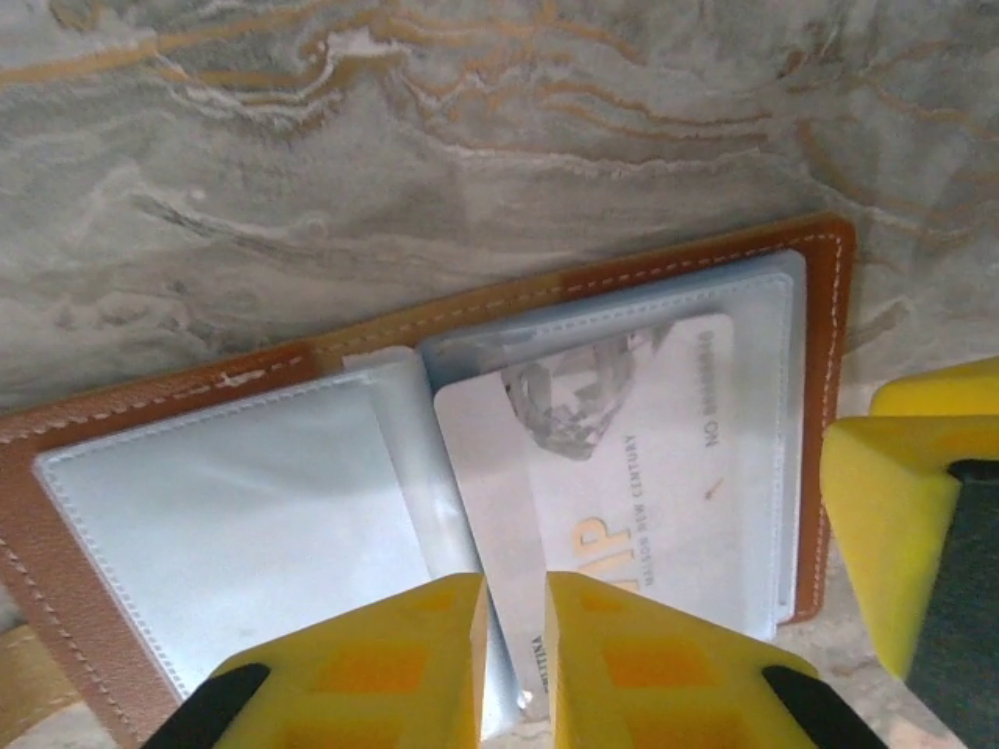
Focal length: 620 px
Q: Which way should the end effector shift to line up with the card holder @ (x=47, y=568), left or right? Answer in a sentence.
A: In the photo, the card holder @ (x=47, y=568) is found to the left of the gripper.
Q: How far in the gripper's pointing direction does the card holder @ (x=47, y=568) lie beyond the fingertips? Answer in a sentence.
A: Projected onto the approach axis, the distance from the fingertips to the card holder @ (x=47, y=568) comes to 8 millimeters.
